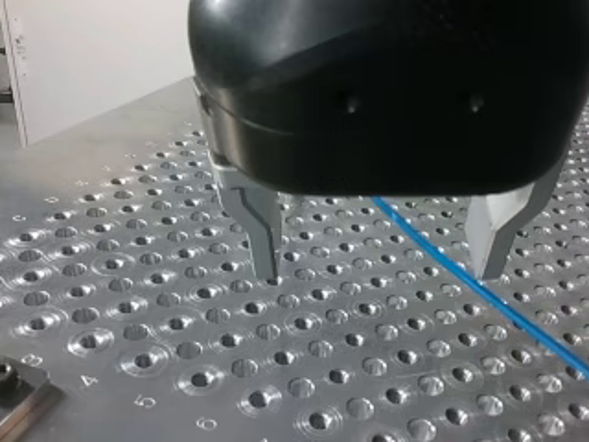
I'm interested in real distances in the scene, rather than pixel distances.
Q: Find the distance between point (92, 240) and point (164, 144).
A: About 0.108 meters.
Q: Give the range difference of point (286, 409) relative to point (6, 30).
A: About -1.372 meters.
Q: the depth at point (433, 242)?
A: About 0.271 meters.
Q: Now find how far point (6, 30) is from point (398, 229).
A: About 1.582 meters.
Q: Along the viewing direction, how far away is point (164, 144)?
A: About 0.336 meters.
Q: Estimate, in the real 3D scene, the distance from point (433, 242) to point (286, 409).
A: About 0.131 meters.
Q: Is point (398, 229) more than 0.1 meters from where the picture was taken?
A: Yes.
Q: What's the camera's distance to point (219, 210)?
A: About 0.275 meters.
